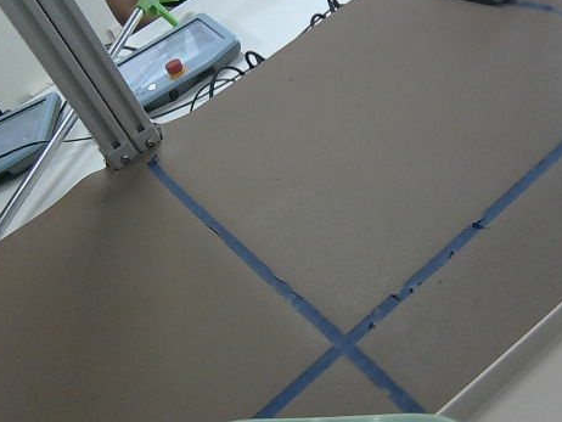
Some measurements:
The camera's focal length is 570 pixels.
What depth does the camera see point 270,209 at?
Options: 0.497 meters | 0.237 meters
0.497 meters
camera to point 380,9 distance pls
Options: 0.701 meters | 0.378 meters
0.701 meters
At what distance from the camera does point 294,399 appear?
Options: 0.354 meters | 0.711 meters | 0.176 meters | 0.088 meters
0.354 meters
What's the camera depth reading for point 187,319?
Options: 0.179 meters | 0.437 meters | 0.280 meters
0.437 meters
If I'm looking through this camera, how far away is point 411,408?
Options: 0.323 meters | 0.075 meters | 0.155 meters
0.323 meters
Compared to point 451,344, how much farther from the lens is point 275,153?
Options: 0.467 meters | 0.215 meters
0.215 meters
